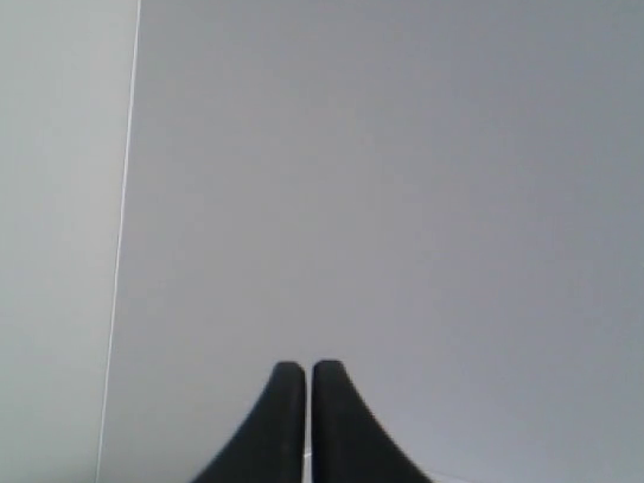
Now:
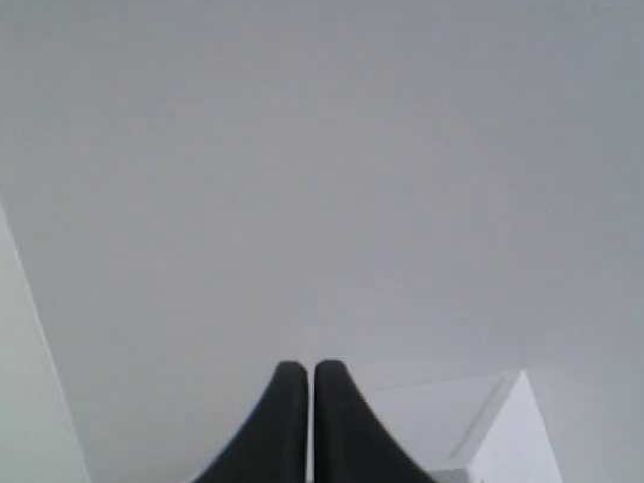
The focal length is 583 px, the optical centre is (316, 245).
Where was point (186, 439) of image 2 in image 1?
[212, 441]
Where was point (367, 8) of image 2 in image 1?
[540, 109]
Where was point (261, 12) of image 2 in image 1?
[436, 79]
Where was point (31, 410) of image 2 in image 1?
[85, 356]
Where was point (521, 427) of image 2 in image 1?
out of view
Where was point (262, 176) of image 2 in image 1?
[379, 226]
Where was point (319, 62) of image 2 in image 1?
[475, 142]
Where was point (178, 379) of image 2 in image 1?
[226, 381]
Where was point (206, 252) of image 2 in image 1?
[299, 275]
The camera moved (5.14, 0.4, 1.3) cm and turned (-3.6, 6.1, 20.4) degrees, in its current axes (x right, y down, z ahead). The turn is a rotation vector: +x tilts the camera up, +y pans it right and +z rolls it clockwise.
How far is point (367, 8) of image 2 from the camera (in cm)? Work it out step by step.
Same point in image 1: (540, 109)
Lens distortion: small
Corrected for the turn = (540, 109) rotated by (3.6, -6.1, -20.4) degrees = (410, 16)
Shift in x = 410 - 367 = 43 px
Pixels from centre = 410 - 316 = 94 px
Depth = (focal length * move right - pixels from centre * move ahead) / shift = (583 * 5.14 - 94 * 1.3) / 43 = (2996.62 - 122.2) / 43 = 2874.42 / 43 = 66.8 cm
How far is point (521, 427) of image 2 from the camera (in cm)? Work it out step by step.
Same point in image 1: out of view, so can't triangulate
Depth by eye ≈ 62.6 cm
